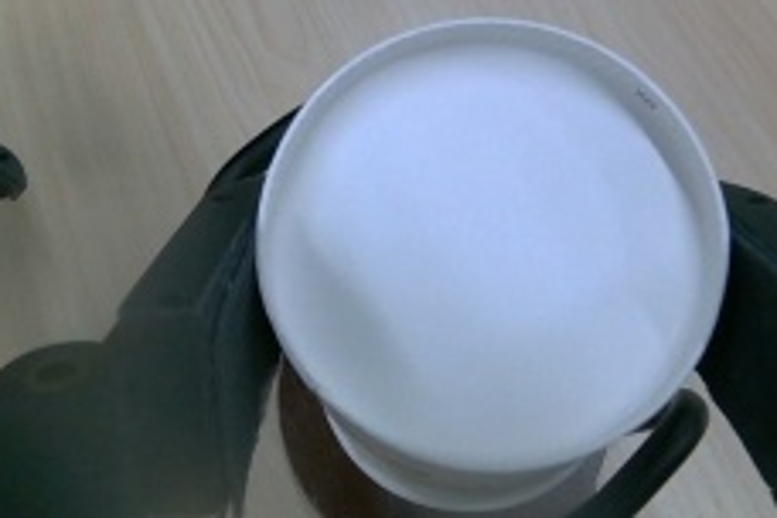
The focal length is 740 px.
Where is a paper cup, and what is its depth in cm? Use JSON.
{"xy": [492, 226], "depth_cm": 8.5}
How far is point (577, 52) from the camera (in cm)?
9.1
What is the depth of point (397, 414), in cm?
7.7
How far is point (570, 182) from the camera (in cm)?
8.7
